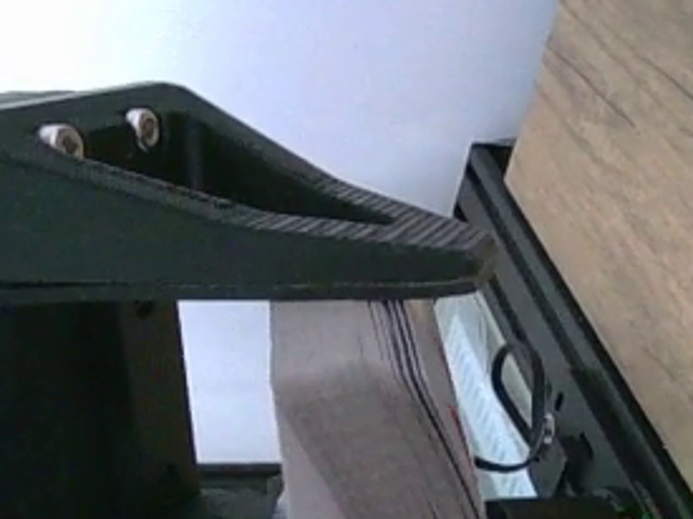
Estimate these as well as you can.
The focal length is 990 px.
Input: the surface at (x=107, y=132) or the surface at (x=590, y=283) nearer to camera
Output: The surface at (x=107, y=132)
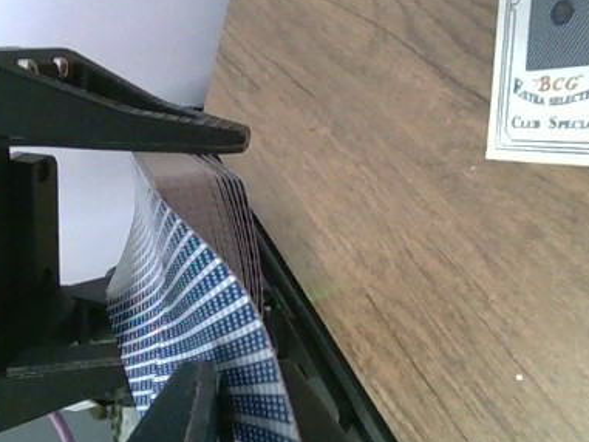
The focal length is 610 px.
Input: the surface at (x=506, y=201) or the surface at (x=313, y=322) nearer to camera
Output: The surface at (x=506, y=201)
